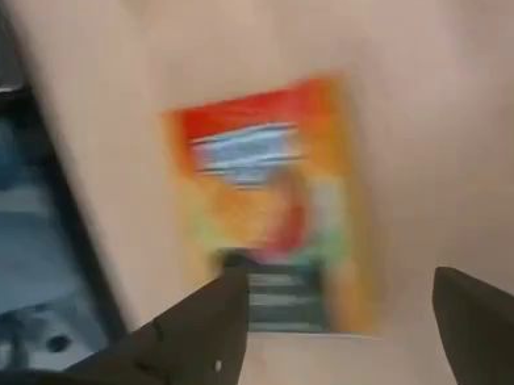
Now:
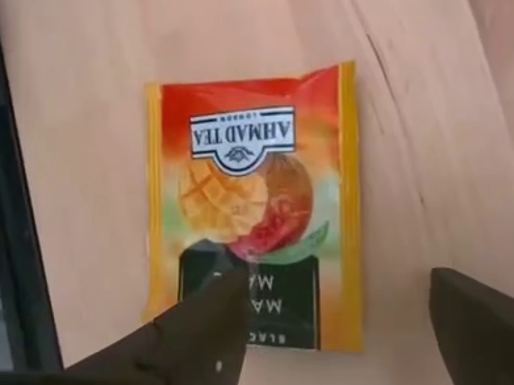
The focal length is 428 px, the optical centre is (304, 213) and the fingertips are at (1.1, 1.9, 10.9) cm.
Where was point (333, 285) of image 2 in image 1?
[341, 280]
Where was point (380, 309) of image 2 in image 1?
[391, 299]
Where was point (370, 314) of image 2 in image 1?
[382, 304]
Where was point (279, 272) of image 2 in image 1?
[293, 271]
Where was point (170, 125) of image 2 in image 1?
[179, 148]
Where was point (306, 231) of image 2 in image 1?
[312, 234]
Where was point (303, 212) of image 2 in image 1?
[308, 217]
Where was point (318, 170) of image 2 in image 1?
[319, 179]
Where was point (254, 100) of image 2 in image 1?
[250, 119]
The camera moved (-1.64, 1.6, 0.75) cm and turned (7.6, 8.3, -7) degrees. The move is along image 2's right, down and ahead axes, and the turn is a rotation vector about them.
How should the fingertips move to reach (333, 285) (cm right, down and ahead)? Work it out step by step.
In image 1: (341, 280)
Lens distortion: small
Corrected for the turn = (341, 280) rotated by (-7.6, -8.3, 7) degrees = (267, 340)
Disparity in x = 267 - 333 = -66 px
Pixels from centre = 267 - 304 = -37 px
Depth = (focal length * move right - pixels from centre * move ahead) / disparity = (428 * (-1.64) - (-37) * 0.75) / (-66) = (-701.92 - (-27.75)) / (-66) = -674.17 / (-66) = 10.2 cm
Right of the camera = (x - centre x) * depth / focal length = (333 - 304) * 10.2 / 428 = 0.7 cm
Down from the camera = (y - centre y) * depth / focal length = (285 - 213) * 10.2 / 428 = 1.7 cm
Offset = (right, down, depth) - fingertips = (0.7, 1.7, 10.2) - (1.1, 1.9, 10.9) = (-0.4, -0.2, -0.7) cm
Between the fingers? yes
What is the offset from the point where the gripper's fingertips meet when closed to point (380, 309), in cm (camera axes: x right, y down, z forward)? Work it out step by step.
In image 1: (391, 299)
Lens distortion: small
Corrected for the turn = (391, 299) rotated by (-7.6, -8.3, 7) degrees = (315, 364)
Disparity in x = 315 - 380 = -65 px
Pixels from centre = 315 - 304 = 11 px
Depth = (focal length * move right - pixels from centre * move ahead) / disparity = (428 * (-1.64) - 11 * 0.75) / (-65) = (-701.92 - 8.25) / (-65) = -710.17 / (-65) = 10.9 cm
Right of the camera = (x - centre x) * depth / focal length = (380 - 304) * 10.9 / 428 = 1.9 cm
Down from the camera = (y - centre y) * depth / focal length = (309 - 213) * 10.9 / 428 = 2.4 cm
Offset = (right, down, depth) - fingertips = (1.9, 2.4, 10.9) - (1.1, 1.9, 10.9) = (0.8, 0.5, 0.0) cm
Between the fingers? yes
